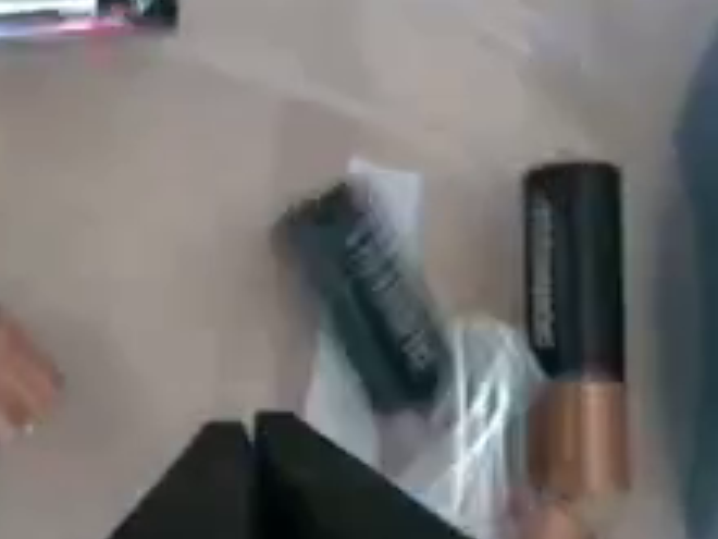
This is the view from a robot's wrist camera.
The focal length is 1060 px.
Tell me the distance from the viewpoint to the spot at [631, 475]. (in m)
0.175 m

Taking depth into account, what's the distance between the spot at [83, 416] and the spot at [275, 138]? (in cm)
5.5 cm

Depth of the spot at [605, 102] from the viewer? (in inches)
7.7 in

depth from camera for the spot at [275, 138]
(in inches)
6.9 in

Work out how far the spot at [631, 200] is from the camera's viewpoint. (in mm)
194 mm

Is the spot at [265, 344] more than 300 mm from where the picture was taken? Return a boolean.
False

